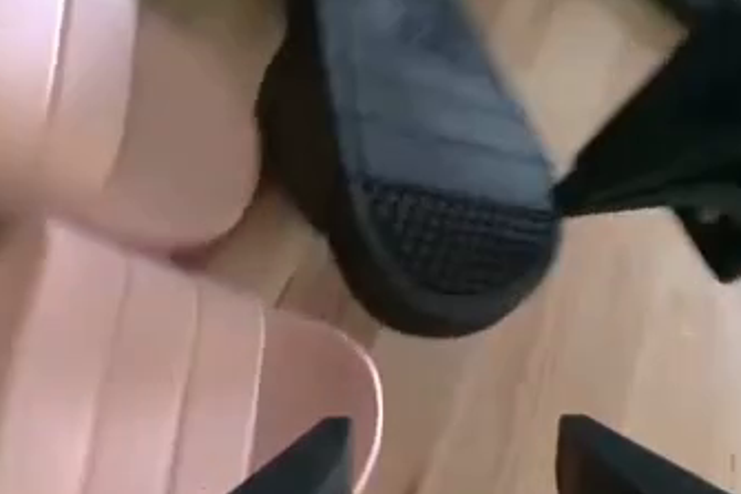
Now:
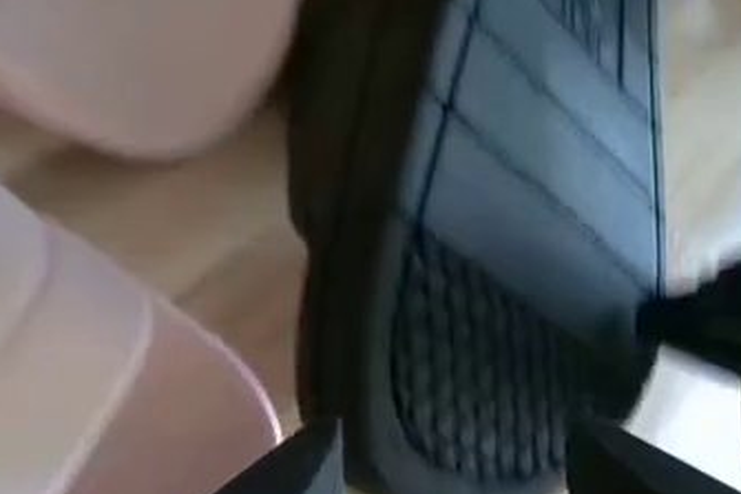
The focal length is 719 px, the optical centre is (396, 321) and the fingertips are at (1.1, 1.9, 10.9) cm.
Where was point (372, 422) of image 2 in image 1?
[402, 289]
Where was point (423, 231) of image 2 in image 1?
[370, 180]
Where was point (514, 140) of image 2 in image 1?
[405, 117]
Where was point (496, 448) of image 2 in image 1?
[491, 271]
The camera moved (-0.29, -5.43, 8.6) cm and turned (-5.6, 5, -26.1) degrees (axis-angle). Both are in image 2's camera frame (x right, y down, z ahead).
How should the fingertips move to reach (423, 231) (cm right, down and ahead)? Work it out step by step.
Match in image 1: (370, 180)
Lens distortion: small
Corrected for the turn = (370, 180) rotated by (5.6, -5, 26.1) degrees = (390, 96)
Disparity in y = 96 - 231 = -135 px
Pixels from centre = 96 - 321 = -225 px
Depth = (focal length × move down - pixels from centre × move ahead) / disparity = (719 × (-5.43) - (-225) × 8.6) / (-135) = (-3904.17 - (-1935)) / (-135) = -1969.17 / (-135) = 14.6 cm
Right of the camera = (x - centre x) × depth / focal length = (423 - 396) × 14.6 / 719 = 0.5 cm
Down from the camera = (y - centre y) × depth / focal length = (231 - 321) × 14.6 / 719 = -1.8 cm
From the fingertips = (right, down, depth) - fingertips = (0.5, -1.8, 14.6) - (1.1, 1.9, 10.9) = (-0.6, -3.7, 3.7) cm
Between the fingers? no
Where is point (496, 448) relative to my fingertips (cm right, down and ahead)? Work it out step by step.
Match in image 1: (491, 271)
Lens distortion: small
Corrected for the turn = (491, 271) rotated by (5.6, -5, 26.1) degrees = (458, 236)
Disparity in y = 236 - 448 = -212 px
Pixels from centre = 236 - 321 = -85 px
Depth = (focal length × move down - pixels from centre × move ahead) / disparity = (719 × (-5.43) - (-85) × 8.6) / (-212) = (-3904.17 - (-731)) / (-212) = -3173.17 / (-212) = 15.0 cm
Right of the camera = (x - centre x) × depth / focal length = (496 - 396) × 15.0 / 719 = 2.1 cm
Down from the camera = (y - centre y) × depth / focal length = (448 - 321) × 15.0 / 719 = 2.6 cm
From the fingertips = (right, down, depth) - fingertips = (2.1, 2.6, 15.0) - (1.1, 1.9, 10.9) = (1.0, 0.7, 4.1) cm
Between the fingers? no
